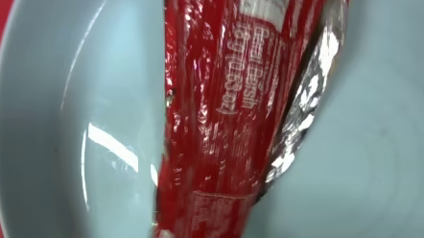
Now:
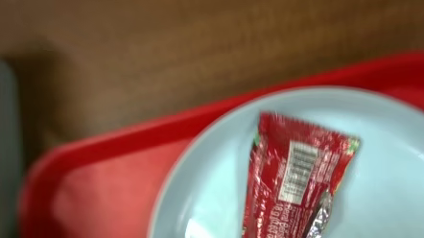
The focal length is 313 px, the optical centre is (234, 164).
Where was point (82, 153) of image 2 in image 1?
out of view
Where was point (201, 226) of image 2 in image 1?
[106, 129]
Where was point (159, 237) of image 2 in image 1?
[17, 158]
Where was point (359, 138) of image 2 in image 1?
out of view
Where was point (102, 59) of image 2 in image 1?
out of view
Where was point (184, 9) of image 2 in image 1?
out of view
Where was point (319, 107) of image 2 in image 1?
out of view
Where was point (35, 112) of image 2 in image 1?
out of view
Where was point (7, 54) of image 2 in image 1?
out of view
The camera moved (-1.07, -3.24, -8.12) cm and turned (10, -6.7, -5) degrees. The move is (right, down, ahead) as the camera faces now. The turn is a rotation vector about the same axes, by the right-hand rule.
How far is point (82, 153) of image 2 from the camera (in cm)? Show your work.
Match in image 1: out of view, so can't triangulate
Depth ≈ 20.7 cm
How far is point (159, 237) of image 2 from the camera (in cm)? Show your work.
Match in image 1: (17, 158)
Lens distortion: small
Without the rotation = (17, 158) rotated by (-10, 6.7, 5) degrees = (65, 195)
Shift in x = 65 − 159 = -94 px
Pixels from centre = 65 − 234 = -169 px
Depth = (focal length × move right − pixels from centre × move ahead) / shift = (313 × (-1.07) − (-169) × (-8.12)) / (-94) = (-334.91 − 1372.28) / (-94) = -1707.19 / (-94) = 18.2 cm
